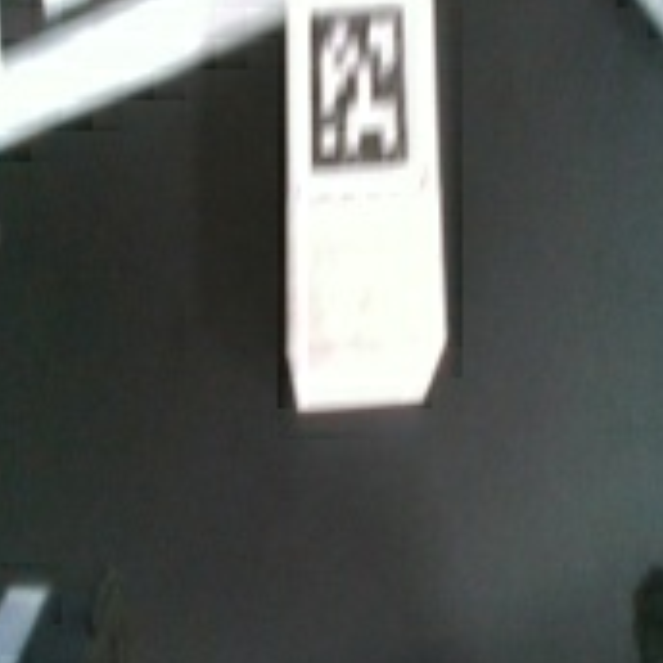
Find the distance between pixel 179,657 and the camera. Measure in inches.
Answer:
5.4 inches.
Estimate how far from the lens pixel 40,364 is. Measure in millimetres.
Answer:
146 millimetres.
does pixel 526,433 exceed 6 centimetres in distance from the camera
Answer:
Yep.
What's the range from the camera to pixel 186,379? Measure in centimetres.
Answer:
14.5 centimetres.
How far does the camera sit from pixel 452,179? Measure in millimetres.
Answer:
151 millimetres.
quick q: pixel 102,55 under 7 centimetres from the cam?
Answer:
Nope.
